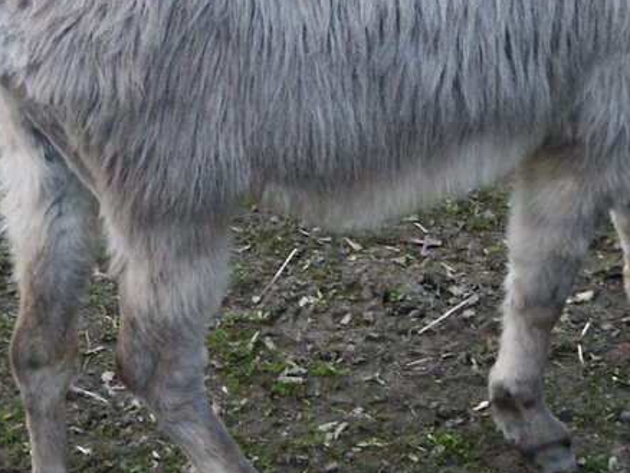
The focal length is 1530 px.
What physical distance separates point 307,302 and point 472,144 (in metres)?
1.25

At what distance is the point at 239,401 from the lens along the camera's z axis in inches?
186

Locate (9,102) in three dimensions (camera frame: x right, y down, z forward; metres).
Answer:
(-0.74, -0.33, 3.79)

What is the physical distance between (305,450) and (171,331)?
2.82 feet

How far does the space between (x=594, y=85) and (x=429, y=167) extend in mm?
480

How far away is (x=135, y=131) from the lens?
3646mm

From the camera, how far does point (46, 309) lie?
3.97 metres

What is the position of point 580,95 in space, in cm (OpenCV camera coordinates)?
(69, -37, 394)

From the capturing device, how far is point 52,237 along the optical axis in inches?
155

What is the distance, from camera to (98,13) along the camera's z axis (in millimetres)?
3613

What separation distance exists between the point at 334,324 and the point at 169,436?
970 mm

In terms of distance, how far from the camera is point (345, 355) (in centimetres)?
484

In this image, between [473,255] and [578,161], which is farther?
[473,255]

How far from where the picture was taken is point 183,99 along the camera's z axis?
144 inches

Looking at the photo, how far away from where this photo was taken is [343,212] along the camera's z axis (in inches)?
157

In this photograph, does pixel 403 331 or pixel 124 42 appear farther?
pixel 403 331

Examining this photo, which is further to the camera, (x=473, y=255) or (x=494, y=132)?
(x=473, y=255)

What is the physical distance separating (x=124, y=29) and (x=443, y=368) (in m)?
1.71

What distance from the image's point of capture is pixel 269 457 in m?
4.54

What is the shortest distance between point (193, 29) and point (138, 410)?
1453 mm

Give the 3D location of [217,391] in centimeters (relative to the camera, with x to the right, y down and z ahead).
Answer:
(-29, 47, 474)
